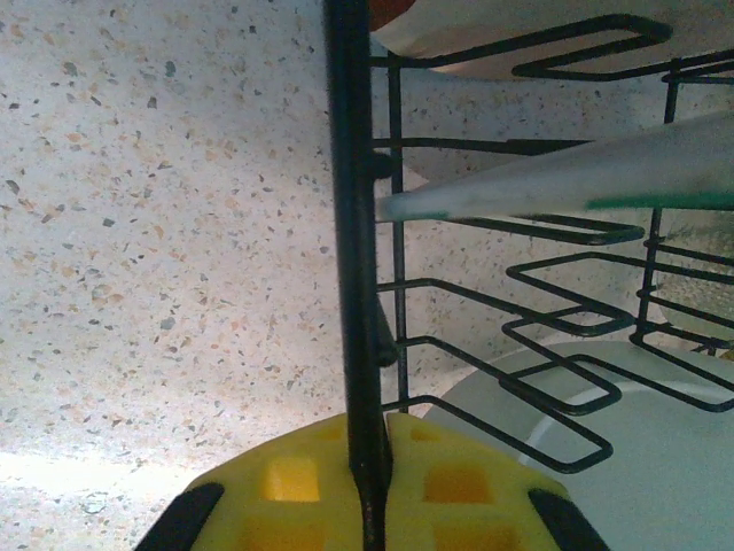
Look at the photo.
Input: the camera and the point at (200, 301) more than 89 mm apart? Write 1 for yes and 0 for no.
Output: 1
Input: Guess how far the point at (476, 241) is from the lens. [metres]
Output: 0.205 m
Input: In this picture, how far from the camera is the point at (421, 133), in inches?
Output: 7.0 in
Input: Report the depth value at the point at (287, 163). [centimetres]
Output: 16.1 cm
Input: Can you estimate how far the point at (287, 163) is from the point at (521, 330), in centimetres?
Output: 14.8 cm
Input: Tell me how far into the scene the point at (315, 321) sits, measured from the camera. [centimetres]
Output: 18.1 cm
